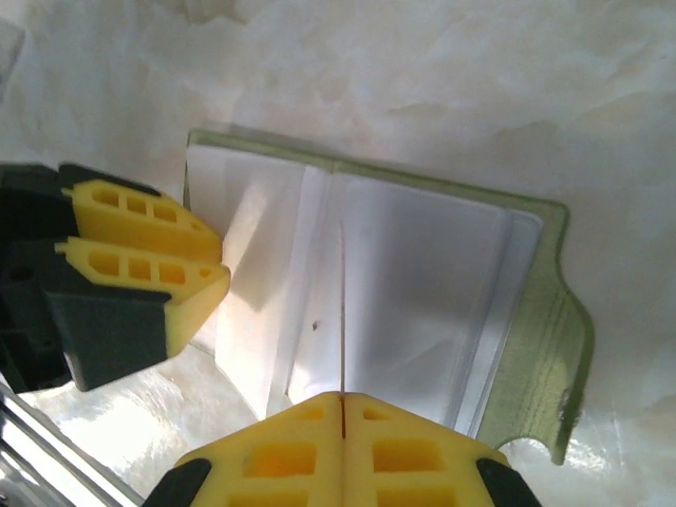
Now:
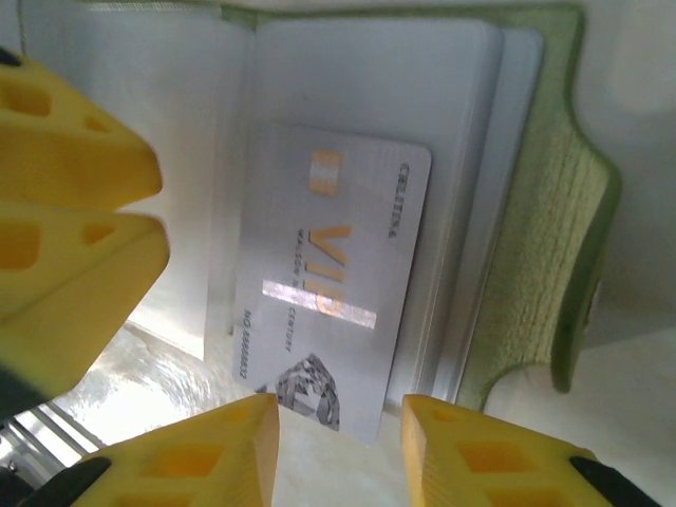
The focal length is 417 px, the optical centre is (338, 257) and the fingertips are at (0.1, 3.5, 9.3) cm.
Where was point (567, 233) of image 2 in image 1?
[554, 349]
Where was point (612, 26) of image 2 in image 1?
[586, 223]
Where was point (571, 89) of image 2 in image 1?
[560, 255]
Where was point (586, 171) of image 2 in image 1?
[569, 311]
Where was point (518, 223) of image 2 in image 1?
[521, 337]
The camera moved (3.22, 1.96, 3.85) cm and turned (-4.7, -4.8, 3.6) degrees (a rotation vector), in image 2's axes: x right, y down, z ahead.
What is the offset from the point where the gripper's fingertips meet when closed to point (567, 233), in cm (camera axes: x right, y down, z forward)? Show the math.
Same point in image 1: (554, 349)
Lens distortion: small
With the camera's turn undone = (554, 349) rotated by (4.7, 4.8, -3.6) degrees = (602, 302)
Shift in y = 302 - 233 = 69 px
Pixels from centre = 302 - 257 = 45 px
Depth = (focal length · move down - pixels from centre · move ahead) / shift = (417 · 1.96 - 45 · 3.85) / 69 = (817.32 - 173.25) / 69 = 644.07 / 69 = 9.3 cm
Right of the camera = (x - centre x) · depth / focal length = (567 - 338) · 9.3 / 417 = 5.1 cm
Down from the camera = (y - centre y) · depth / focal length = (233 - 257) · 9.3 / 417 = -0.5 cm
From the fingertips = (right, down, depth) - fingertips = (5.1, -0.5, 9.3) - (0.1, 3.5, 9.3) = (5.0, -4.0, 0.0) cm
If I closed now, would that point be between the fingertips? no
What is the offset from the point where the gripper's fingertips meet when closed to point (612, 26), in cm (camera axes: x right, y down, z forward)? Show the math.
Same point in image 1: (586, 223)
Lens distortion: small
With the camera's turn undone = (586, 223) rotated by (4.7, 4.8, -3.6) degrees = (635, 168)
Shift in y = 168 - 26 = 142 px
Pixels from centre = 168 - 257 = -89 px
Depth = (focal length · move down - pixels from centre · move ahead) / shift = (417 · 1.96 - (-89) · 3.85) / 142 = (817.32 - (-342.65)) / 142 = 1159.97 / 142 = 8.2 cm
Right of the camera = (x - centre x) · depth / focal length = (612 - 338) · 8.2 / 417 = 5.4 cm
Down from the camera = (y - centre y) · depth / focal length = (26 - 257) · 8.2 / 417 = -4.5 cm
From the fingertips = (right, down, depth) - fingertips = (5.4, -4.5, 8.2) - (0.1, 3.5, 9.3) = (5.3, -8.0, -1.1) cm
If I closed now, would that point be between the fingertips? no
